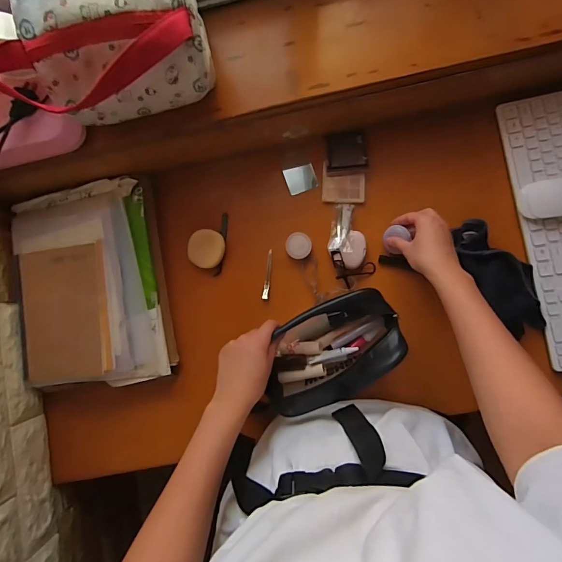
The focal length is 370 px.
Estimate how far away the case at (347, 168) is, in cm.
63.5
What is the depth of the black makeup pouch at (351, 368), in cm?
54.3
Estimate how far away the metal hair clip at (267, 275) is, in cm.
63.4
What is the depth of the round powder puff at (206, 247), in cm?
64.0
